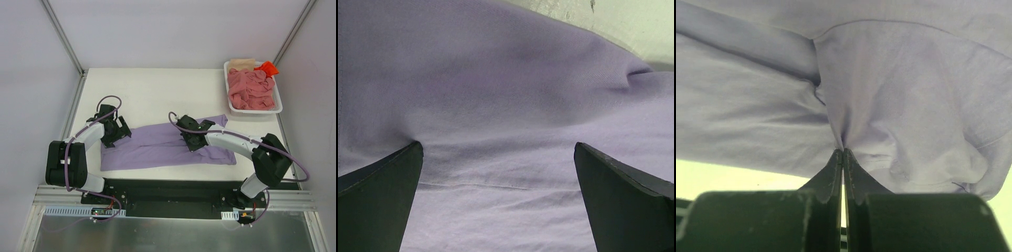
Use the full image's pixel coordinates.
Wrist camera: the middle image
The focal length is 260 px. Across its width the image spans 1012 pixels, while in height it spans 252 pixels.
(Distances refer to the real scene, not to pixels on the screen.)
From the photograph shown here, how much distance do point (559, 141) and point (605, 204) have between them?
2.63 inches

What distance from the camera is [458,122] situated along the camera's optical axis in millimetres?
139

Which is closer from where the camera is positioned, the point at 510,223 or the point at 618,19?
the point at 618,19

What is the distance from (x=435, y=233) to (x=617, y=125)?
15.7 centimetres

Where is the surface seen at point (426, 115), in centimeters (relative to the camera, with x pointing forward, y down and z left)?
(13.3, -0.6, 4.2)

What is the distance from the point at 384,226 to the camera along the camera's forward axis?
10.1 centimetres

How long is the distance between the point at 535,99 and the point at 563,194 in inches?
3.77

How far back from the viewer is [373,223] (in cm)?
9.2

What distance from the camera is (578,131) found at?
6.61 inches

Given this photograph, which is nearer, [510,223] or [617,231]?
[617,231]

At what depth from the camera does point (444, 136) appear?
146 mm

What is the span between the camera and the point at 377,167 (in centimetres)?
10.2

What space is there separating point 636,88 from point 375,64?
5.62 inches

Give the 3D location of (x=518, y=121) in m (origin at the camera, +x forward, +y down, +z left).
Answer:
(0.149, -0.003, -0.007)

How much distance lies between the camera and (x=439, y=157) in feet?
0.508

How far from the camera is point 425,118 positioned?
0.134 meters

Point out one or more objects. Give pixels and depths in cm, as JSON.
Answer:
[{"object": "cloth", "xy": [499, 89], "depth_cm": 13.5}]

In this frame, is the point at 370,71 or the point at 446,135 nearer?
the point at 370,71
